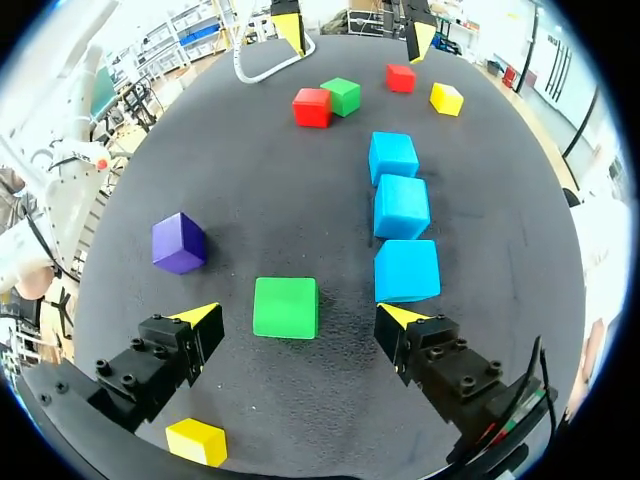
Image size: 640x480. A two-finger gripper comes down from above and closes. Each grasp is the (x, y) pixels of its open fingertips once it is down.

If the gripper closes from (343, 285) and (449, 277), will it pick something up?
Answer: Yes

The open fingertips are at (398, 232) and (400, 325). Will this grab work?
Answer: No

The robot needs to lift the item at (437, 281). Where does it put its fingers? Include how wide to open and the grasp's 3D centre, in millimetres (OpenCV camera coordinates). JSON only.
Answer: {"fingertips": [[352, 242], [441, 313]], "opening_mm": 74, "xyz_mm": [55, 28, 115]}

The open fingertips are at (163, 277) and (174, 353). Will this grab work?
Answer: No

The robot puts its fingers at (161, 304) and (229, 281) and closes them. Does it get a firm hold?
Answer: No

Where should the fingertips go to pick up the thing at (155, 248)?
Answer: [[157, 267], [219, 238]]

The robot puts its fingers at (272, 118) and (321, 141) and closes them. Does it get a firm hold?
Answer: No

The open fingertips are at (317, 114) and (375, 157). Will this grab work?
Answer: No

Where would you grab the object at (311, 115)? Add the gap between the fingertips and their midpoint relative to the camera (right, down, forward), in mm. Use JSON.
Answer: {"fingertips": [[307, 131], [361, 96]], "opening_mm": 88, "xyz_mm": [32, -122, 186]}

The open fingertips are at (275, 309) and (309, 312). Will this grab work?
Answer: No

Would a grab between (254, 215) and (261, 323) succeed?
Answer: No

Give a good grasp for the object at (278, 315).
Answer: [[249, 309], [337, 310]]

